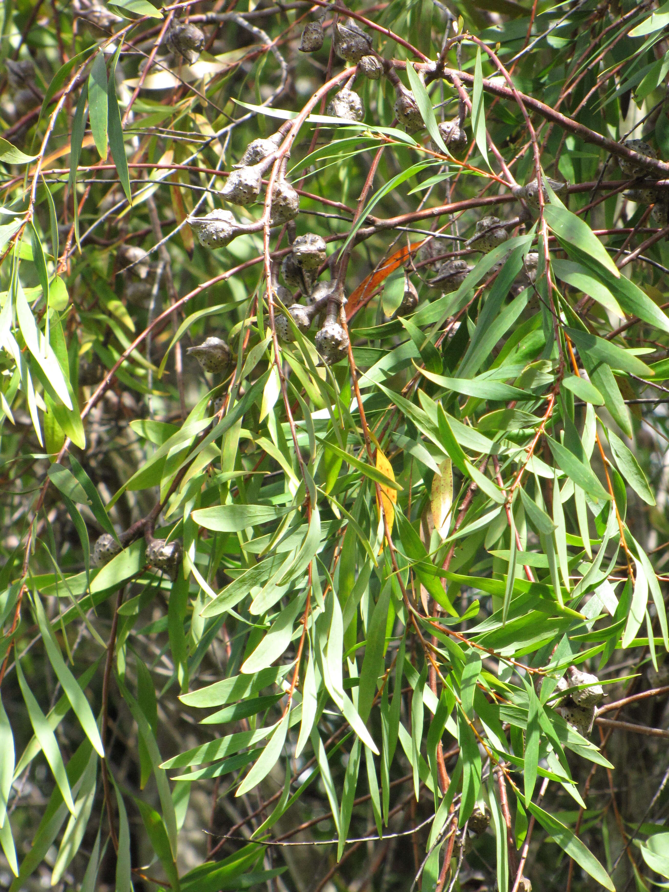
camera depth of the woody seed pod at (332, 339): 20 inches
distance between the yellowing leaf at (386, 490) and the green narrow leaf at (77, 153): 8 inches
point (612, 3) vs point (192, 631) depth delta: 4 inches
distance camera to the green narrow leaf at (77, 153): 20 inches
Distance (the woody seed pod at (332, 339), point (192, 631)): 7 inches
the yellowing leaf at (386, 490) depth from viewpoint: 20 inches
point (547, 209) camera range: 19 inches
